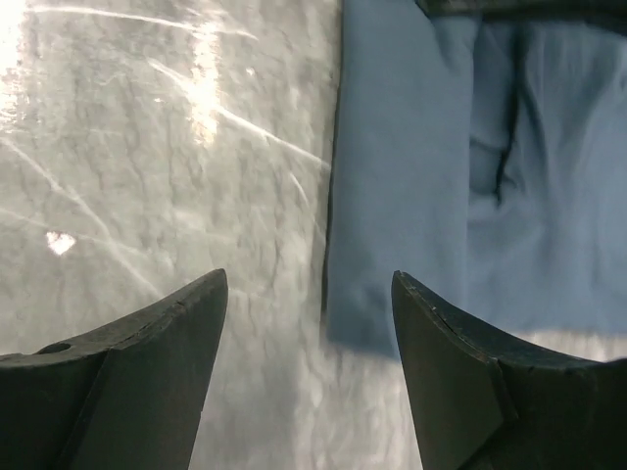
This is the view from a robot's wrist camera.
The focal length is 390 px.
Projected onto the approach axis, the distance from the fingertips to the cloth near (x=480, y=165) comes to 10.6cm.
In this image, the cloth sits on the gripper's right.
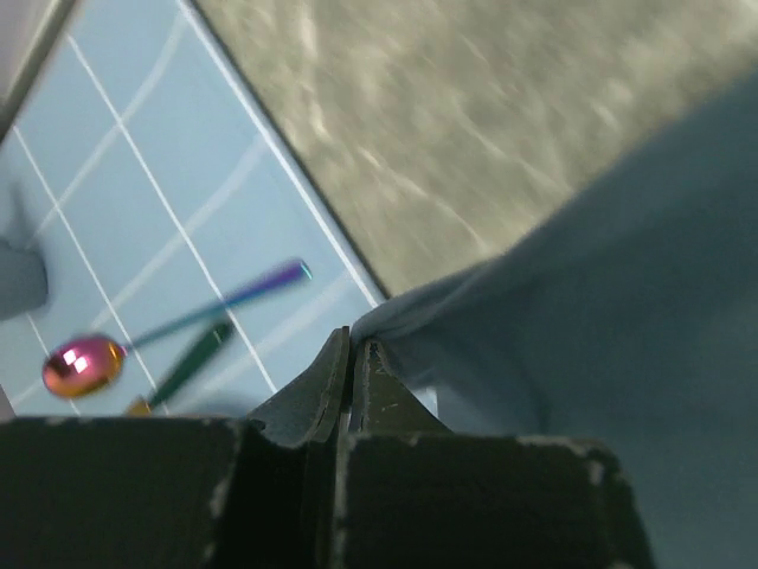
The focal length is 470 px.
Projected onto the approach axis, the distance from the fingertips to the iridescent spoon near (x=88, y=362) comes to 6.5cm.
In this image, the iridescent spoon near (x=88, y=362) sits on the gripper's left.
